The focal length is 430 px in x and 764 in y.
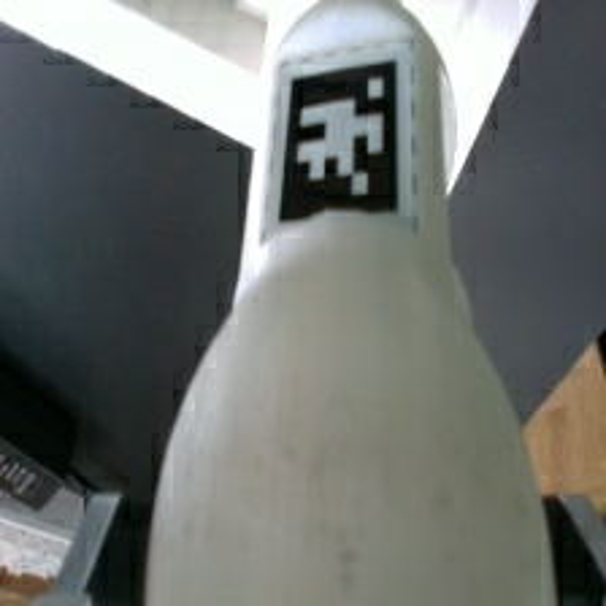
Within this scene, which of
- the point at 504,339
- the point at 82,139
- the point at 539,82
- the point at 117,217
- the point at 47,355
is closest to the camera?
the point at 539,82

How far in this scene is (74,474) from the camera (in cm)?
36.5

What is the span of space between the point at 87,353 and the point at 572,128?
1.033 ft

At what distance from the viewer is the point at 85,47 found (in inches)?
6.73

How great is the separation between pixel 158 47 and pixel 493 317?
0.218 metres

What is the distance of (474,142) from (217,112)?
0.129 meters

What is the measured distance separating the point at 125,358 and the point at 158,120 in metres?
0.131

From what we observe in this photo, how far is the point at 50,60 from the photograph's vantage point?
8.16 inches

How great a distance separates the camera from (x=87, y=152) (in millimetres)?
231

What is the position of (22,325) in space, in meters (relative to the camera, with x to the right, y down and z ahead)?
(-0.199, 0.011, 0.301)

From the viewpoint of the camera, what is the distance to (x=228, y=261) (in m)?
0.263

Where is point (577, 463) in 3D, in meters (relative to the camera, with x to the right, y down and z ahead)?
(1.098, 0.379, 1.741)

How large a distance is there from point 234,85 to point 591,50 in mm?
162

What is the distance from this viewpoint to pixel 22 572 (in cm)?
41.7

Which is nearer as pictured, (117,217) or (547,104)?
(547,104)

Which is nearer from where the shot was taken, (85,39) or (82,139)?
(85,39)

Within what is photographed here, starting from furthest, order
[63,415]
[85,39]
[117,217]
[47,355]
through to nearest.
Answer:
1. [63,415]
2. [47,355]
3. [117,217]
4. [85,39]

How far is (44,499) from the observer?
0.348 m

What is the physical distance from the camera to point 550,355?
0.291m

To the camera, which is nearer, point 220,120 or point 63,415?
point 220,120

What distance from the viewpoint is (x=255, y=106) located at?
0.178 meters

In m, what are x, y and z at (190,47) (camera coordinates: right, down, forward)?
(-0.046, -0.056, 0.169)
